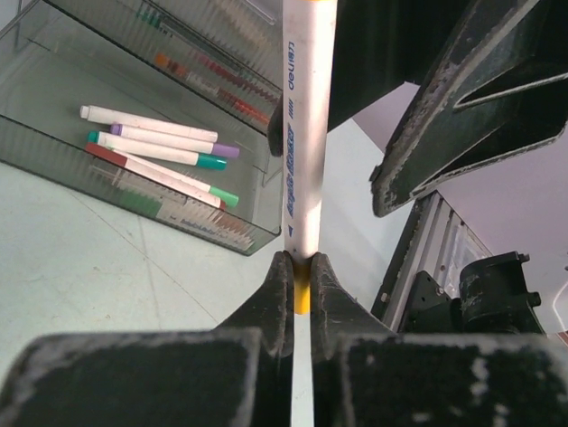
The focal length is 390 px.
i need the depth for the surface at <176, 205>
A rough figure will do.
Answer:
Approx. 13 inches
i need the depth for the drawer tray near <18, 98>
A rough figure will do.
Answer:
Approx. 13 inches
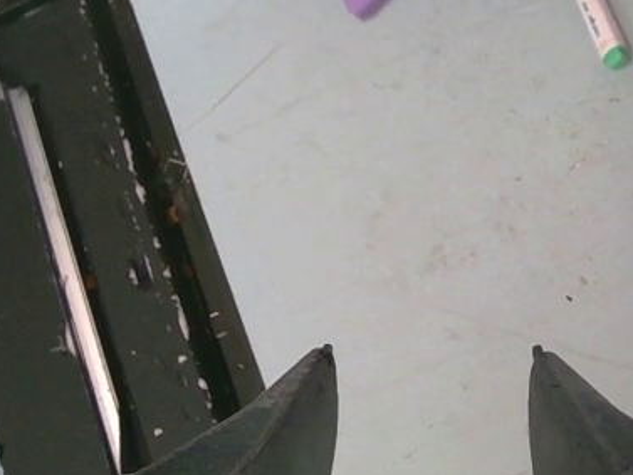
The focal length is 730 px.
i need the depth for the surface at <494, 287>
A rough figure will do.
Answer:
Approx. 14 inches
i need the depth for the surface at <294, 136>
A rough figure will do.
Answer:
Approx. 16 inches
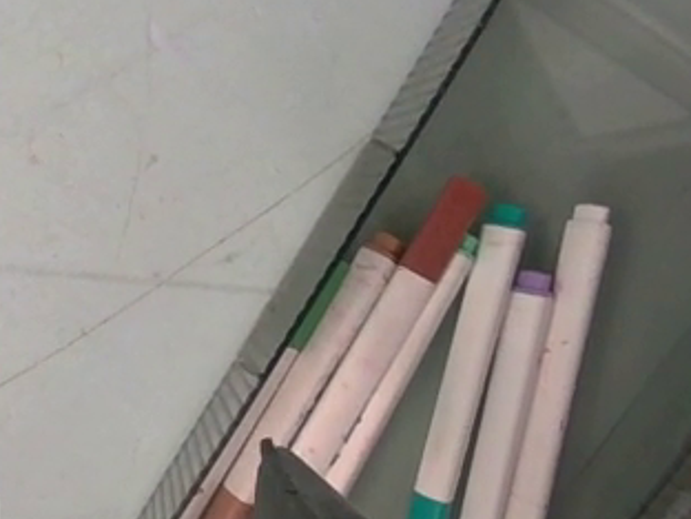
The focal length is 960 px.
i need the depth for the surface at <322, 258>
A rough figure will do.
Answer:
Approx. 11 inches
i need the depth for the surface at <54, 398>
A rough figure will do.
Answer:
Approx. 12 inches
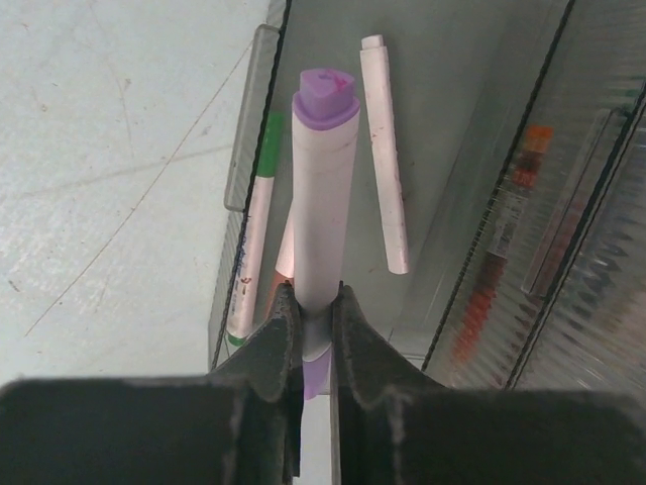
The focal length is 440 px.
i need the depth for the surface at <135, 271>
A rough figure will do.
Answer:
Approx. 9 inches
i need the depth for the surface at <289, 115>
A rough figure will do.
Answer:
Approx. 8 inches
